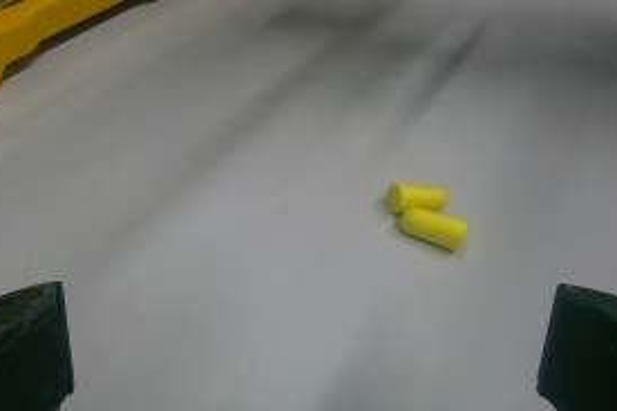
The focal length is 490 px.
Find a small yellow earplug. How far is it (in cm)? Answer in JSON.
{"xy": [428, 226], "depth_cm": 19.0}
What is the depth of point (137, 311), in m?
0.163
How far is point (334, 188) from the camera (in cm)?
21.1
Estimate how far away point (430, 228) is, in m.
0.190
